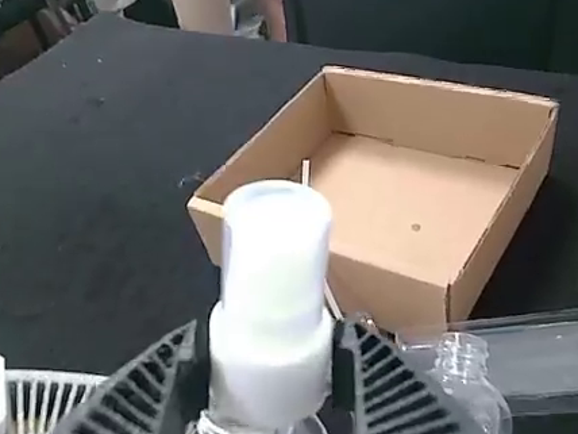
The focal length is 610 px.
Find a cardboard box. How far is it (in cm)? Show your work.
Location: (428, 169)
Edges: (257, 133), (513, 232)
Span in pixels = sqrt((513 - 257)^2 + (232 - 133)^2) = 274 px
Physical span: about 15.6 cm
Depth = focal length * physical span / span in pixels = 610 * 15.6 / 274 = 34.7 cm
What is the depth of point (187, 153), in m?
0.446
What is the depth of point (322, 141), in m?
0.415
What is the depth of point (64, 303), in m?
0.363
